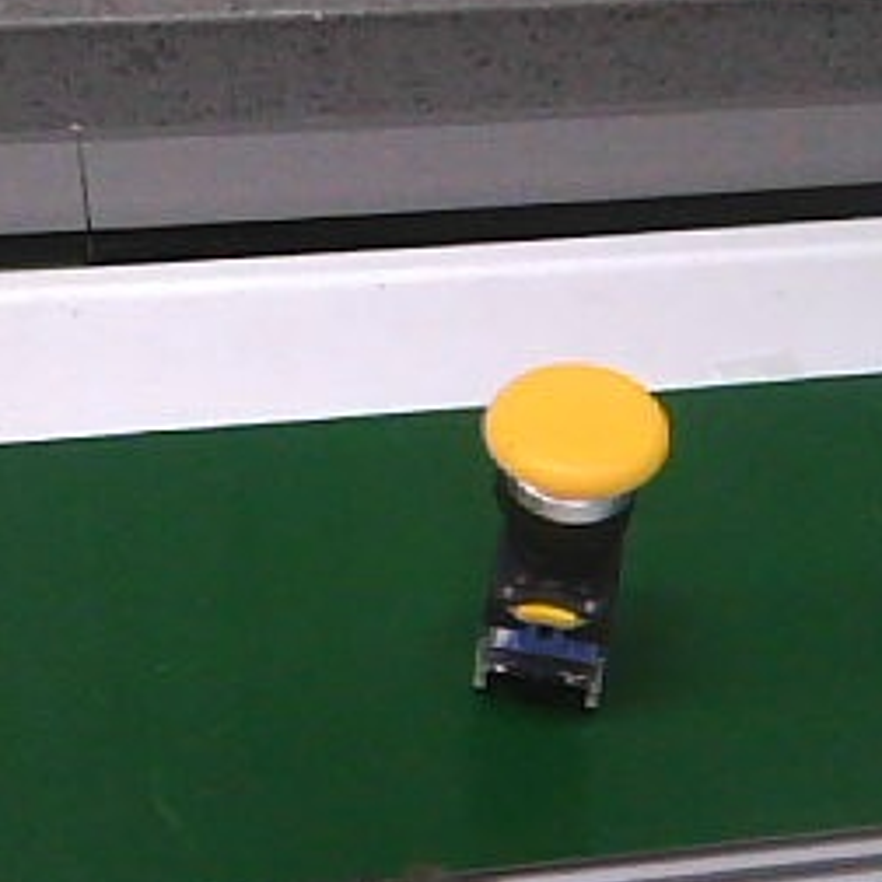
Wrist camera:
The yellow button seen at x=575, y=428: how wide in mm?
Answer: 36mm
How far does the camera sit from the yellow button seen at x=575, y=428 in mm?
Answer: 345mm
